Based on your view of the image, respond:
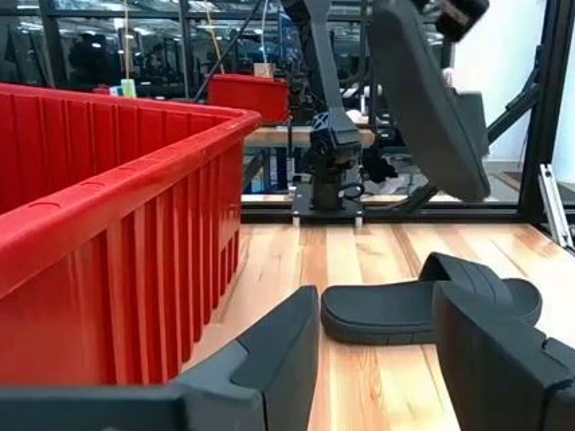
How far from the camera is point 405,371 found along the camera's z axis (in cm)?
38.4

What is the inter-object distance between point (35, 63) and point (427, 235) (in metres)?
4.730

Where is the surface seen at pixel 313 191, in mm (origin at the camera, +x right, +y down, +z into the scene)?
(49, -43, 782)

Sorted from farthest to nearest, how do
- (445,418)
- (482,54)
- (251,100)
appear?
1. (482,54)
2. (251,100)
3. (445,418)

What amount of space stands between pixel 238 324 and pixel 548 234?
1.843 feet

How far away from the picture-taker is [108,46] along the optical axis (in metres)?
4.294

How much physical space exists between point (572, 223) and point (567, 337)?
418 millimetres

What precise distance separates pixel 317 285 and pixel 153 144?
0.279 metres

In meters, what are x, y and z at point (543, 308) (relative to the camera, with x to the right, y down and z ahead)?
(0.302, 0.110, 0.477)

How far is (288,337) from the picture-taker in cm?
7.5

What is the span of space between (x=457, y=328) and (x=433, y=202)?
0.764 meters

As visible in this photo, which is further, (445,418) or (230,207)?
(230,207)

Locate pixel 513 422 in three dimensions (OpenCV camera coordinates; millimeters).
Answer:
(35, 33, 63)

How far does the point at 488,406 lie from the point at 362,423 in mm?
286

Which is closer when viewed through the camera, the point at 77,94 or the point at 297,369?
the point at 297,369

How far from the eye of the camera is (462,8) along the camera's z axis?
1.670ft

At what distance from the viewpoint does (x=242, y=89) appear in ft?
7.396

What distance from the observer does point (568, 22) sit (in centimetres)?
64.2

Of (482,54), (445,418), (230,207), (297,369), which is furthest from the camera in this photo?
(482,54)

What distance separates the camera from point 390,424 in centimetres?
32.3

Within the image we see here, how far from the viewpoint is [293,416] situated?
0.073 metres

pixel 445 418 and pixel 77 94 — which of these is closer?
pixel 445 418

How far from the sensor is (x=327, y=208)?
77.9 centimetres
